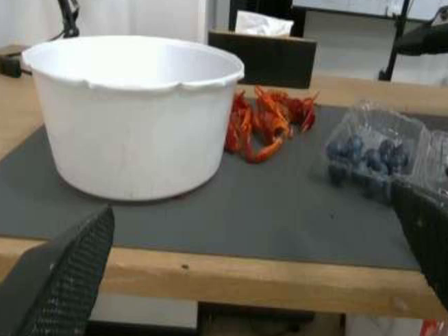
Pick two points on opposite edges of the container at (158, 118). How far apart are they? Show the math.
Actual size ≈ 17.8 cm
Opposite edges: (43, 118), (228, 118)
Size in the image = 228 − 43 = 185 px
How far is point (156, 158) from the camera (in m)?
0.304
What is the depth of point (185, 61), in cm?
46.0
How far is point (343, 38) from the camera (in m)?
2.679
